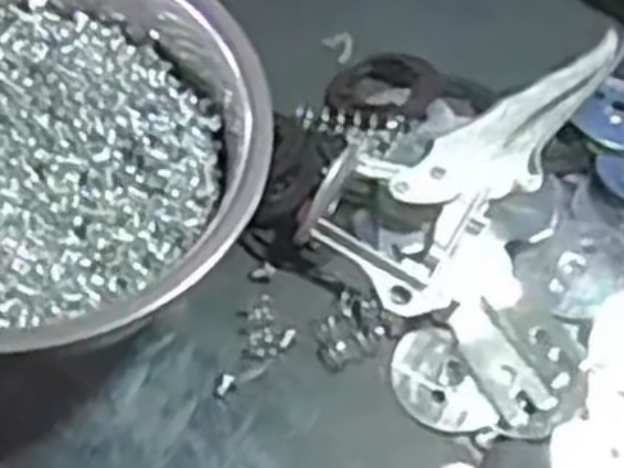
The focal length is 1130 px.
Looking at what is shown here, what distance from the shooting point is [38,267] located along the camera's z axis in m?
0.399

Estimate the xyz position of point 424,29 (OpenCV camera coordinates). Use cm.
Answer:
(5.3, -9.6, 54.0)

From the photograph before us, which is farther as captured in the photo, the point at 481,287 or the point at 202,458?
the point at 481,287

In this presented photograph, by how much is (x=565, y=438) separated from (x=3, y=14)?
0.274 meters

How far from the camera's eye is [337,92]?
0.510m

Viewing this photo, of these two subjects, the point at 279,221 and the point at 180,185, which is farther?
the point at 279,221

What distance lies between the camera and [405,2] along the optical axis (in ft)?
1.806

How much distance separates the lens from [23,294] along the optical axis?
389 mm

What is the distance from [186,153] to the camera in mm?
425

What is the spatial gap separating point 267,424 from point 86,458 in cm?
6.9

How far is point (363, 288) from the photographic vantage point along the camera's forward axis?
17.76 inches

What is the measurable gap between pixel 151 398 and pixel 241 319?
0.157 feet

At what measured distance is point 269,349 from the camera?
43.6cm

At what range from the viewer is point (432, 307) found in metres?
0.439

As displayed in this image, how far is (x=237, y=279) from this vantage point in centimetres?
45.0

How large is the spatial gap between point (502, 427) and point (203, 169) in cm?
14.7

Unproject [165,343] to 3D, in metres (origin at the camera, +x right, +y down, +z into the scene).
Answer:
(-0.056, 0.042, 0.433)

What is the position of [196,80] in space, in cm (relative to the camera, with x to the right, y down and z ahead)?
(-4.6, -6.1, 44.9)

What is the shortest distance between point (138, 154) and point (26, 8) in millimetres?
81

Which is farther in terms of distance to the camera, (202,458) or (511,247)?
(511,247)

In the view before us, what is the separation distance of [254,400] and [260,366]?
1.4cm
